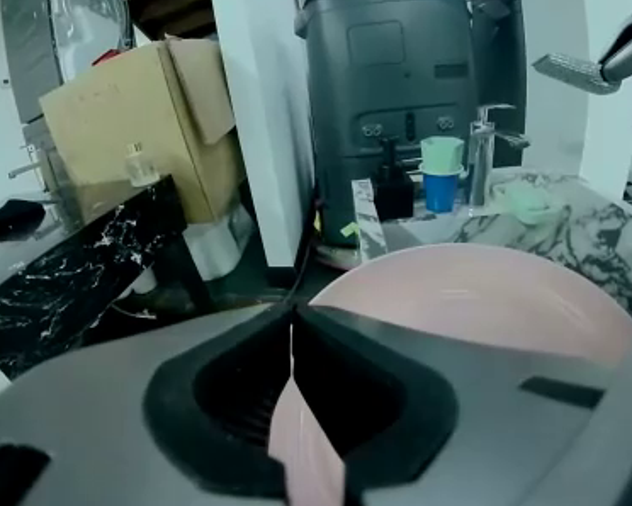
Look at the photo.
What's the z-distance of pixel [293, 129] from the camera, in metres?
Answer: Relative to the camera, pixel [293, 129] sits at a depth of 0.949 metres.
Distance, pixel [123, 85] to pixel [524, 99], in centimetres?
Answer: Measured point to point, pixel [123, 85] and pixel [524, 99] are 120.3 centimetres apart.
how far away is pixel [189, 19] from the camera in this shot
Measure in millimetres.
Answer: Seen from the camera, pixel [189, 19] lies at a depth of 1453 millimetres.
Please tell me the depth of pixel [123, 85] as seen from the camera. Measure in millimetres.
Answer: The distance between the lens and pixel [123, 85] is 398 millimetres.
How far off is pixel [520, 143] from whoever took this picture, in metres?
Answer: From the lens, pixel [520, 143] is about 0.265 metres away.
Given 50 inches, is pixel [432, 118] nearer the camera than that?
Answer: Yes
